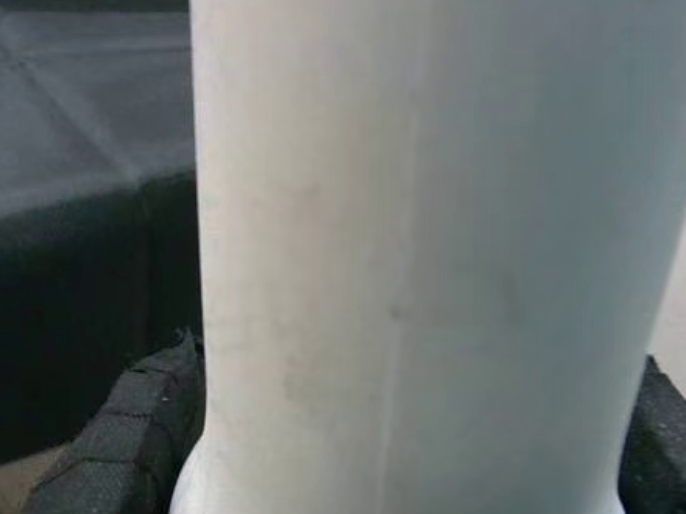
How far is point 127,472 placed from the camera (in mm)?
64

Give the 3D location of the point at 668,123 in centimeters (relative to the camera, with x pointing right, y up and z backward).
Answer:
(2.7, 1.1, -5.3)

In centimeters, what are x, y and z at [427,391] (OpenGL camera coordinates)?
(0.7, -1.2, -5.5)

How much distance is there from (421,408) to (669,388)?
0.121 ft

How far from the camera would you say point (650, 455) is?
0.067m

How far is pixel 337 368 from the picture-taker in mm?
55

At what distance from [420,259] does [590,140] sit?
16 millimetres

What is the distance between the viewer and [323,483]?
0.180 feet

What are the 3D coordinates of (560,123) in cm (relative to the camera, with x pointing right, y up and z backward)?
(1.7, 1.0, -5.0)

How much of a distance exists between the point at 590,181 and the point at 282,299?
28mm

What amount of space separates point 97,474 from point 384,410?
31mm

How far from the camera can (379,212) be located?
0.053m

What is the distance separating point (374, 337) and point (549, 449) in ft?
0.064

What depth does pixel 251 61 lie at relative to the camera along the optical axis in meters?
0.053

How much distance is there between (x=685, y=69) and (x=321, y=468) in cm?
4.5

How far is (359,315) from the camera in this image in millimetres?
54

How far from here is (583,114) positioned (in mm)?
50

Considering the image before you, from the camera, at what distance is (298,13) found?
5.0cm
